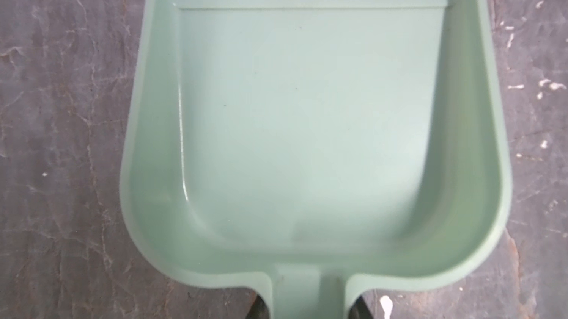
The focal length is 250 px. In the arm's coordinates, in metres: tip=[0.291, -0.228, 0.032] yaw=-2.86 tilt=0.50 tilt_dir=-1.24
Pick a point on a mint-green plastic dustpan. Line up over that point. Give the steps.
Mint-green plastic dustpan: at (316, 177)
Spot straight below the gripper: (307, 300)
Offset right in the picture ≈ 0.004 m
Offset up in the picture ≈ 0.042 m
Picture right, in the arm's axes = (cos(yaw), sin(yaw)) = (cos(-2.86), sin(-2.86)) = (-0.961, -0.278)
Picture up, in the arm's axes = (-sin(yaw), cos(yaw)) = (0.278, -0.961)
Move = offset right × picture right + offset up × picture up = 0.004 × (-0.961, -0.278) + 0.042 × (0.278, -0.961) = (0.008, -0.041) m
Target = tip + move = (0.291, -0.228) + (0.008, -0.041) = (0.299, -0.269) m
Distance to move = √(0.008² + (-0.041)²) = 0.042 m
Already lined up (within 0.02 m)? 0.042 ≥ 0.02, so no
